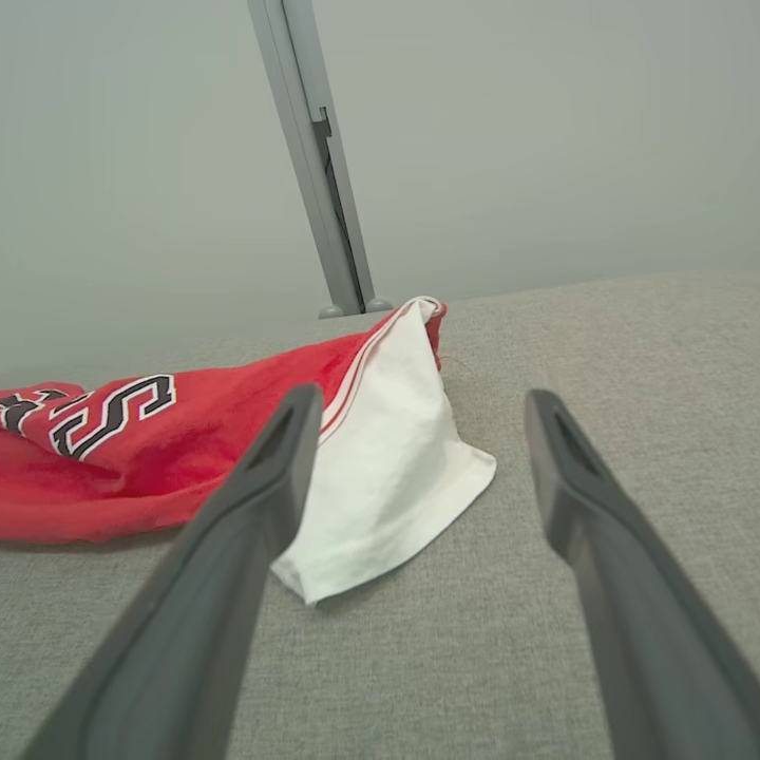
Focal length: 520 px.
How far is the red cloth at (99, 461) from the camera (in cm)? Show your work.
Actual span ≈ 7.2 cm
Opposite edges: (92, 392), (107, 539)
Span in pixels = √((107 - 92)² + (539 - 392)²) = 148 px
Depth = focal length × actual span / span in pixels = 520 × 7.2 / 148 = 25.3 cm
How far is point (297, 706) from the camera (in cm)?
18.3
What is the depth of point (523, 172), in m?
0.647
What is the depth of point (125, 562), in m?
0.241
